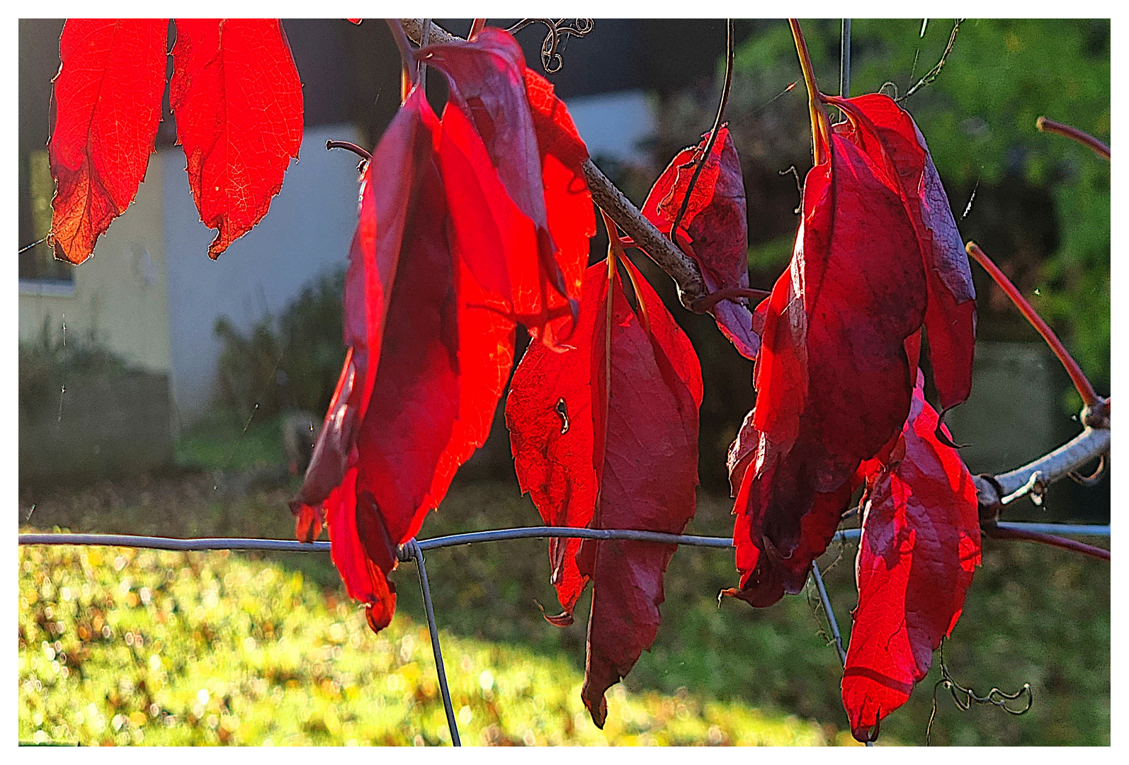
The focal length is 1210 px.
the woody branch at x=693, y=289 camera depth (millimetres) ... 325
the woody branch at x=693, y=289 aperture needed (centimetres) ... 0.6
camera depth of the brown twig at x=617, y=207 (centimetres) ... 29.4
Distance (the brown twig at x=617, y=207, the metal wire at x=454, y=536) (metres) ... 0.130
